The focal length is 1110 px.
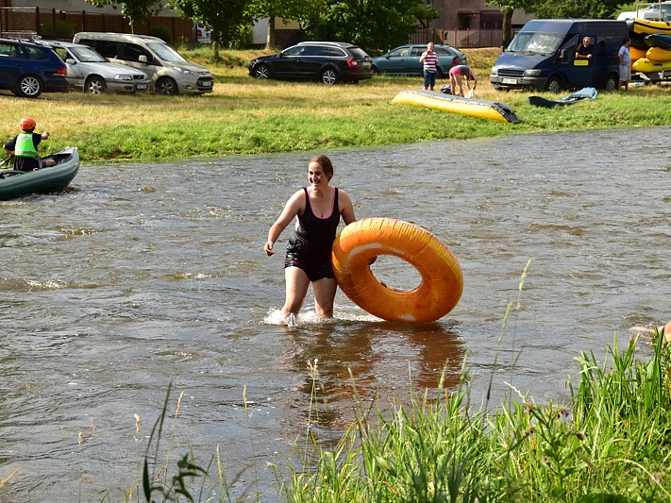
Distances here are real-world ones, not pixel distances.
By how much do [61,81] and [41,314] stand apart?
68.8 ft

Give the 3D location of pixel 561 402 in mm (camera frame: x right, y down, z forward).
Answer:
(1424, 953, 6983)

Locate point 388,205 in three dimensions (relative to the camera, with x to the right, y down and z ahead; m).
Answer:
(0.78, -0.68, 16.33)

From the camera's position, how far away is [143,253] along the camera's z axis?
12.8 metres

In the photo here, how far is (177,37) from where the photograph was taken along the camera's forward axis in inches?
2181

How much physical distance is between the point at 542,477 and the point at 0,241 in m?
10.2

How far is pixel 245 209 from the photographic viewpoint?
53.1 feet

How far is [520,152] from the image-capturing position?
23222mm

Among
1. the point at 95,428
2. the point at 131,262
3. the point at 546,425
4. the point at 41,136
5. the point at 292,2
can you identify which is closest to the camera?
the point at 546,425

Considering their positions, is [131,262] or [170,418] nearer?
[170,418]

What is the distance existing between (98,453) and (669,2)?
41668mm

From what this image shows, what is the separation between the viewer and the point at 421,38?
65087 millimetres

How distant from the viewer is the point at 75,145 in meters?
22.0

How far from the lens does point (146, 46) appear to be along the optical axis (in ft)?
112

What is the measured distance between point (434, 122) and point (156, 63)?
10.5 metres

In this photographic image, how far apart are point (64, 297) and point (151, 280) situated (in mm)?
1056

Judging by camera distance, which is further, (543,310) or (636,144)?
(636,144)

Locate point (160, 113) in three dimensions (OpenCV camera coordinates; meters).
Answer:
(-4.19, -3.30, 26.48)

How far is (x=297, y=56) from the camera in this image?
136ft

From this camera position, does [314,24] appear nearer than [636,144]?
No

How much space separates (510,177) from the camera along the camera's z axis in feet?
63.3

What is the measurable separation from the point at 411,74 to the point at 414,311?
37936 mm

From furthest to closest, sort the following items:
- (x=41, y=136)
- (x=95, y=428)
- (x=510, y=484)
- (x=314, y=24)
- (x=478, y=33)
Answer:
(x=478, y=33)
(x=314, y=24)
(x=41, y=136)
(x=95, y=428)
(x=510, y=484)
